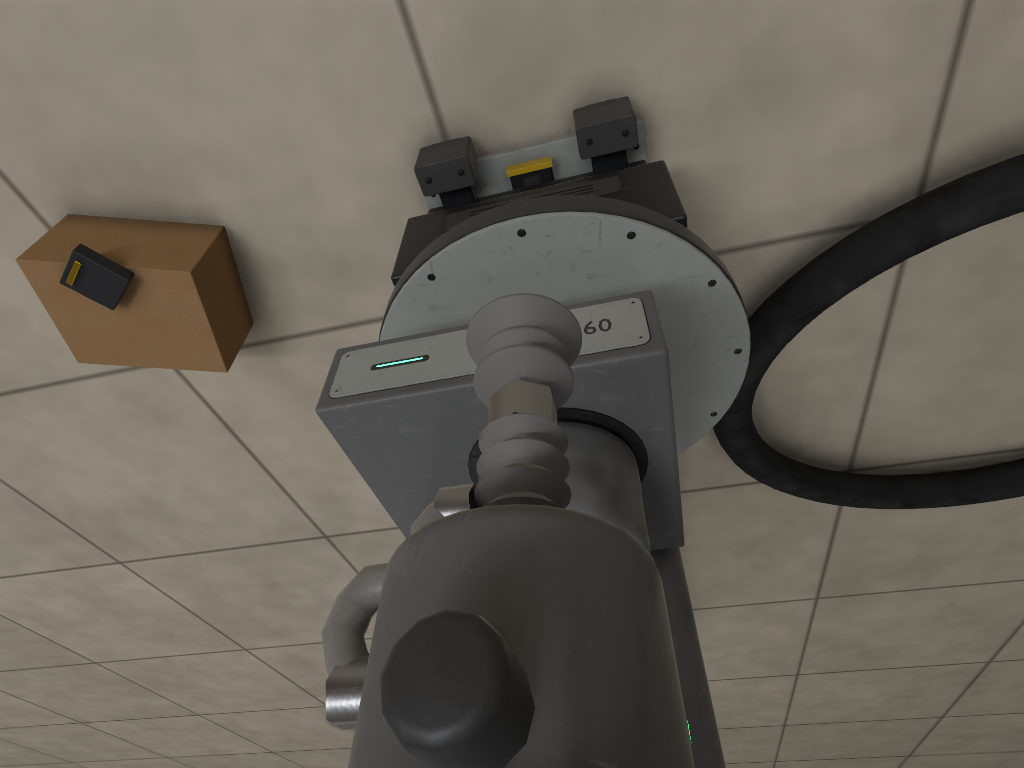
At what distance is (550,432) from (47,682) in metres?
2.975

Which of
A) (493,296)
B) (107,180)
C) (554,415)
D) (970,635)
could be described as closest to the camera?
(554,415)

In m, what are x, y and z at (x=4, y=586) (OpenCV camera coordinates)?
(-1.443, 0.576, 1.643)

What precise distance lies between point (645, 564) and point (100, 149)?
940mm

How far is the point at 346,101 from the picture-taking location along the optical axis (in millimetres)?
709

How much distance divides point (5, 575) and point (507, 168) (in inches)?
71.70

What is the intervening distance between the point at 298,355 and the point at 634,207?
67.2 centimetres

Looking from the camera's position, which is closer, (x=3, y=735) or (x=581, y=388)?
(x=581, y=388)

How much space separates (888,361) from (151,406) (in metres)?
1.342

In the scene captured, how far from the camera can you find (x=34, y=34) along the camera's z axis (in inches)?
26.13

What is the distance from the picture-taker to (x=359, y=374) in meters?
0.493

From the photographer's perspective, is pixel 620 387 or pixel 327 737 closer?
pixel 620 387

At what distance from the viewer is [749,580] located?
5.074 feet

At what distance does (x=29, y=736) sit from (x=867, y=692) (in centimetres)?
368.2

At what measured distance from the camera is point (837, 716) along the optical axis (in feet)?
7.648

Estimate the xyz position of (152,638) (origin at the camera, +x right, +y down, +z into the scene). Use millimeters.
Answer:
(-1174, 831, 1888)

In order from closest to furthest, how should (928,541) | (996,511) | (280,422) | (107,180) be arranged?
(107,180) < (280,422) < (996,511) < (928,541)

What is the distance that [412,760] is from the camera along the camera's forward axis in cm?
5.4

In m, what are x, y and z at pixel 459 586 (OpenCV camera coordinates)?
(-0.006, 0.023, 0.065)

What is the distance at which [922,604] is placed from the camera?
5.342 feet

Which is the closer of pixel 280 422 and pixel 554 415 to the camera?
pixel 554 415

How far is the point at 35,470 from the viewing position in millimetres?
1253

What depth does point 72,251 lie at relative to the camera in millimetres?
706
